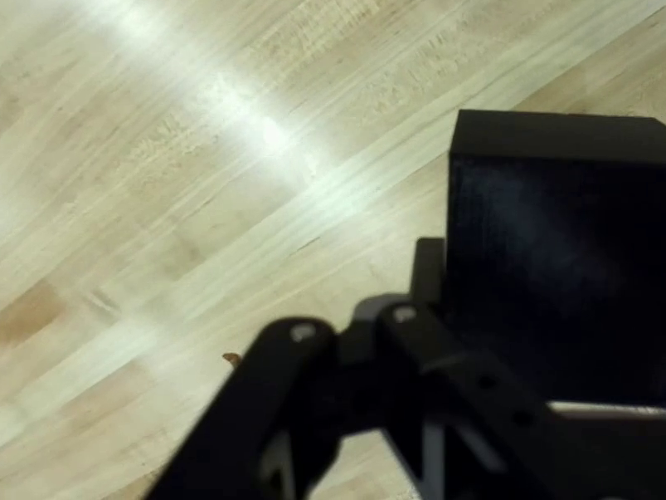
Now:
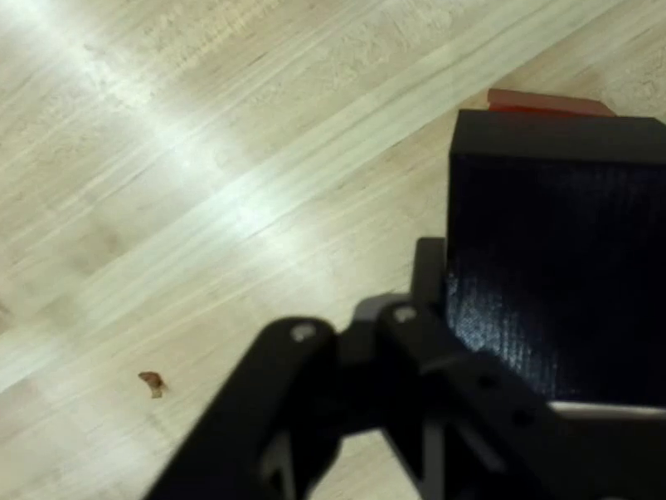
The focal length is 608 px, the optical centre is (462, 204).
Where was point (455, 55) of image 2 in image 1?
[462, 96]
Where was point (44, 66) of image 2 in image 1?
[129, 116]
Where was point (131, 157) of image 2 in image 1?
[203, 186]
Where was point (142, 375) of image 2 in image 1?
[225, 355]
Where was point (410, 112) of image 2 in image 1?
[427, 144]
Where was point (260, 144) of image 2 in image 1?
[305, 174]
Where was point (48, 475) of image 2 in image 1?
[158, 432]
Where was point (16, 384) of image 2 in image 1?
[127, 363]
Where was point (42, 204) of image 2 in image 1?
[136, 225]
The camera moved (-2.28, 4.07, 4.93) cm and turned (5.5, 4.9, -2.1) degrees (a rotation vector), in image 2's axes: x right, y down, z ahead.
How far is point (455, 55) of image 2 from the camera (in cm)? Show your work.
In image 1: (462, 96)
Lens distortion: small
Corrected for the turn = (462, 96) rotated by (-5.5, -4.9, 2.1) degrees = (413, 154)
Shift in y = 154 − 55 = 99 px
Pixels from centre = 154 − 204 = -50 px
Depth = (focal length × move down − pixels from centre × move ahead) ÷ shift = (608 × 4.07 − (-50) × 4.93) ÷ 99 = (2474.56 − (-246.5)) ÷ 99 = 2721.06 ÷ 99 = 27.5 cm
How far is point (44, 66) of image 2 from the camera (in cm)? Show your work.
In image 1: (129, 116)
Lens distortion: small
Corrected for the turn = (129, 116) rotated by (-5.5, -4.9, 2.1) degrees = (65, 158)
Shift in y = 158 − 66 = 92 px
Pixels from centre = 158 − 204 = -46 px
Depth = (focal length × move down − pixels from centre × move ahead) ÷ shift = (608 × 4.07 − (-46) × 4.93) ÷ 92 = (2474.56 − (-226.78)) ÷ 92 = 2701.34 ÷ 92 = 29.4 cm
